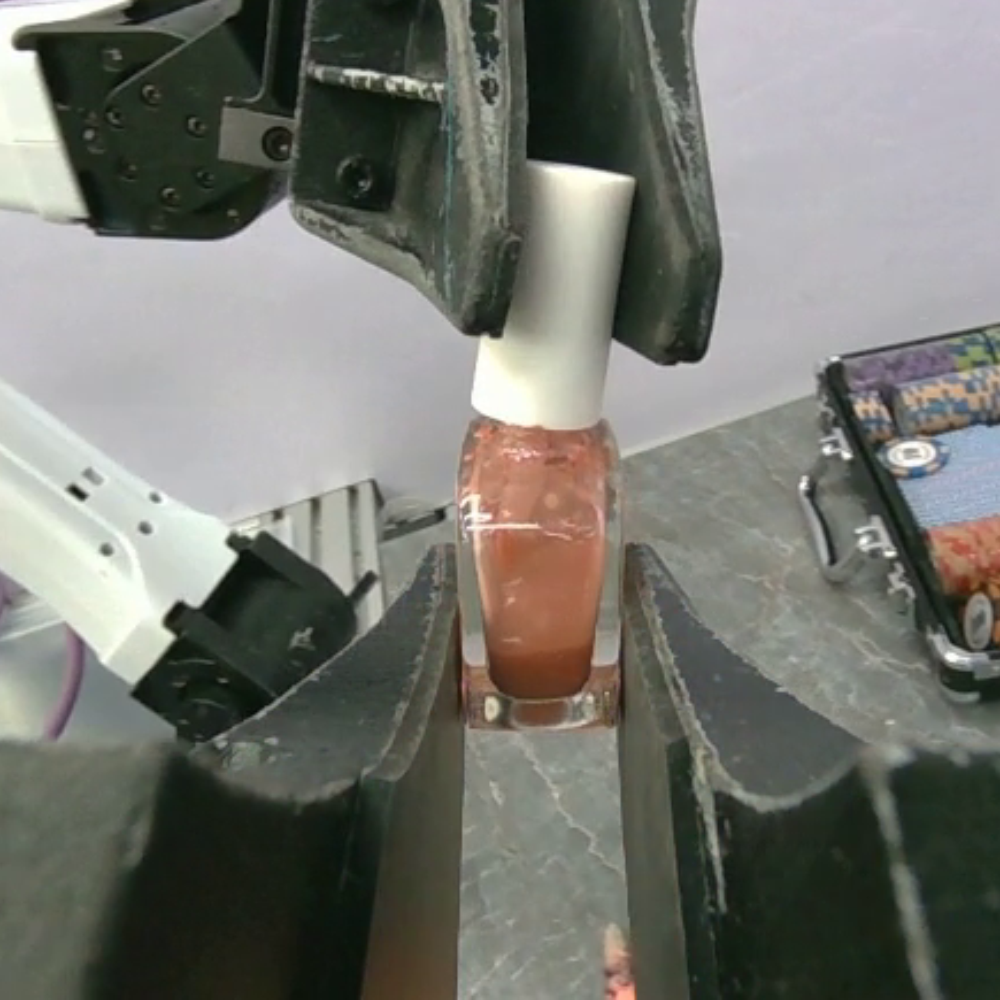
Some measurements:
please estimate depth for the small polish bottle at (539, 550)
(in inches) 4.6 in.
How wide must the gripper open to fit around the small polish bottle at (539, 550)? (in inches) 0.7 in.
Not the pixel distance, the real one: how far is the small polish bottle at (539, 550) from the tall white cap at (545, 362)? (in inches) 0.9 in.
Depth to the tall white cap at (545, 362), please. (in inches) 4.7 in.
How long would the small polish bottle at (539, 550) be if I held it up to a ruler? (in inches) 2.6 in.
